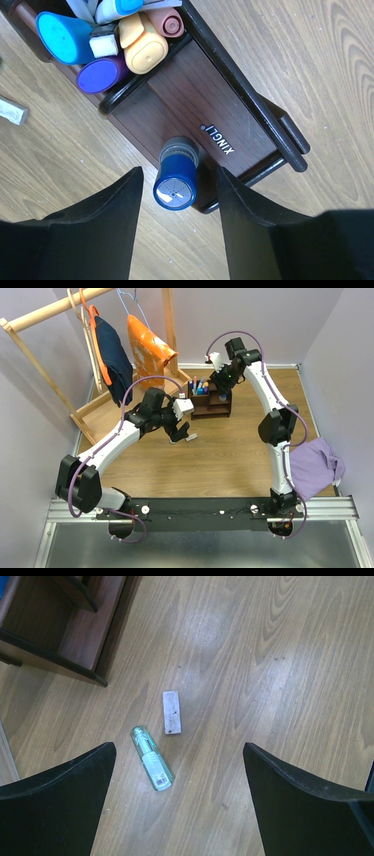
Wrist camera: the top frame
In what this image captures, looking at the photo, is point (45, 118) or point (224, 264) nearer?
point (45, 118)

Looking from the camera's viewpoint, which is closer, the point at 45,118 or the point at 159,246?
the point at 45,118

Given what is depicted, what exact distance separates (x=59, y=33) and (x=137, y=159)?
20.5 centimetres

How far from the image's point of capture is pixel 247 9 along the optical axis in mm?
246

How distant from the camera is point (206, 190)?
0.169 m

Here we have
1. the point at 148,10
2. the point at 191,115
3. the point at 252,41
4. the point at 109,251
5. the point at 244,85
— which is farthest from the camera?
the point at 252,41

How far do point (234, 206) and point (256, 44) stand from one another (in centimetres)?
22.2

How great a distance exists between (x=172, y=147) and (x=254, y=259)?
0.100 meters

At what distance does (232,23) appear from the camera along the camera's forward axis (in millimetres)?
250

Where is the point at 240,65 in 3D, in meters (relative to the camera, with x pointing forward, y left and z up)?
(0.264, -0.060, 0.088)

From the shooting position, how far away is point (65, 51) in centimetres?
11.3

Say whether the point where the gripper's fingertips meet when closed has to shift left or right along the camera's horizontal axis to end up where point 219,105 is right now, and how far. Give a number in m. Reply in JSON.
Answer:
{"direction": "right", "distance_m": 0.026}

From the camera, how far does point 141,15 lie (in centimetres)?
11.4

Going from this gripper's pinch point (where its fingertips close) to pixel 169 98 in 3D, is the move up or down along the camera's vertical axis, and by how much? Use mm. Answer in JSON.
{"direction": "up", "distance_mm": 47}

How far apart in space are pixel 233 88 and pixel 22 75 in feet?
0.839

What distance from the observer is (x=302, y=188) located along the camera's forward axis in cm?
32.1

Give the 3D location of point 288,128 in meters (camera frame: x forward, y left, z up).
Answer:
(0.145, -0.063, 0.008)

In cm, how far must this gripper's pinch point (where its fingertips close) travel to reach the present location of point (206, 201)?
3.9

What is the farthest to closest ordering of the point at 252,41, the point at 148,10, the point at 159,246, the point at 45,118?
1. the point at 159,246
2. the point at 45,118
3. the point at 252,41
4. the point at 148,10

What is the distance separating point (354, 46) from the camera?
0.261m

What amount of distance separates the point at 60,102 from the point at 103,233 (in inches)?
9.52

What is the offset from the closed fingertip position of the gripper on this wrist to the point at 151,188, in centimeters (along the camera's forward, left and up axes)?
(16.6, 4.5, -4.6)

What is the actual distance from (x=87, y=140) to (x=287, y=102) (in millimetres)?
254

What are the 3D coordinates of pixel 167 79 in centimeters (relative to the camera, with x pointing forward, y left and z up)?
(14.3, 1.3, 3.8)

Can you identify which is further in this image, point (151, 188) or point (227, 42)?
point (151, 188)

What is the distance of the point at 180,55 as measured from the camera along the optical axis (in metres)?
0.138

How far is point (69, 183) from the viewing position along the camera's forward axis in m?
0.309
